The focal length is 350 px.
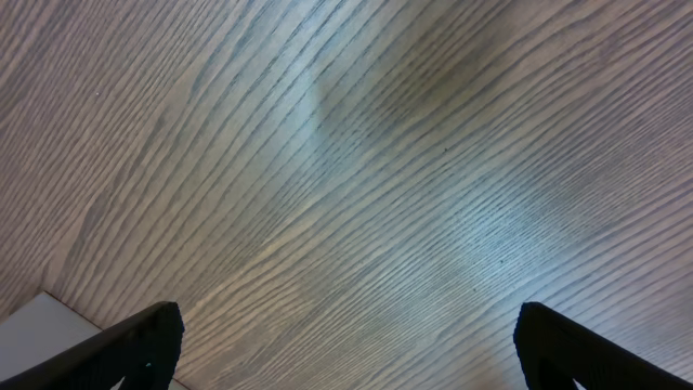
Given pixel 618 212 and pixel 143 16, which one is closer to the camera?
pixel 143 16

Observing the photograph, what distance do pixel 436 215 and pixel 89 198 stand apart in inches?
10.94

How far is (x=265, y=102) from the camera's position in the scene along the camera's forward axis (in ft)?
0.790

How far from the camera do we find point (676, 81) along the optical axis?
21.6 cm

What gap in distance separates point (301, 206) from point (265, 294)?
0.307 feet

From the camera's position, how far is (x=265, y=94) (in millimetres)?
239

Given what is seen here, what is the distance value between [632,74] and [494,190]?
4.23 inches

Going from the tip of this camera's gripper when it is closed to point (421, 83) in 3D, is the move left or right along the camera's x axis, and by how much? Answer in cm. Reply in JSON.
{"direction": "right", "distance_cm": 5.1}

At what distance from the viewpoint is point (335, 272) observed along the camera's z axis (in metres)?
0.292

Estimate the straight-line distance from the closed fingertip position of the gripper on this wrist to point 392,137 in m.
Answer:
0.170

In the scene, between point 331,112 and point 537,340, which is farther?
point 331,112

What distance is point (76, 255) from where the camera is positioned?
307mm

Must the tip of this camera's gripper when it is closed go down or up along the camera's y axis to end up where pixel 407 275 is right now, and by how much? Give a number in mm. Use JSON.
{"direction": "down", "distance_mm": 32}

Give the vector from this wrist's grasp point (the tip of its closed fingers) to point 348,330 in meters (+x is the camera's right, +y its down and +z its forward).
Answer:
(0.004, 0.089, 0.221)

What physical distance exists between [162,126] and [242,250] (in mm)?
113

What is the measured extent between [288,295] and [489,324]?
17.5 centimetres

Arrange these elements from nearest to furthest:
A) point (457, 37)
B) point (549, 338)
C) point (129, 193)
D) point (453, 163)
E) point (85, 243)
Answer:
1. point (549, 338)
2. point (457, 37)
3. point (453, 163)
4. point (129, 193)
5. point (85, 243)

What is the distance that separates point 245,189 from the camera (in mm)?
268

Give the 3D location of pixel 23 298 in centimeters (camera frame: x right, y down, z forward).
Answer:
(-30.6, 10.0, 33.3)

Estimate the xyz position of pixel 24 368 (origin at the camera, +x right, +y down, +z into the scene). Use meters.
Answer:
(-0.257, 0.141, 0.281)

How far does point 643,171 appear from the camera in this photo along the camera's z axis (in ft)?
0.784

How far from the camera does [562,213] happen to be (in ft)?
0.840

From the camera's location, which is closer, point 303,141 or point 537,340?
point 537,340

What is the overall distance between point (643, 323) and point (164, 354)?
362 millimetres

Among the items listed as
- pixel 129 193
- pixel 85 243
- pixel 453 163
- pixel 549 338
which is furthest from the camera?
pixel 85 243

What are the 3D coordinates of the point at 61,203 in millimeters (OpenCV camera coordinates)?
(-233, 8, 287)

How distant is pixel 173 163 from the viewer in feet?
0.867
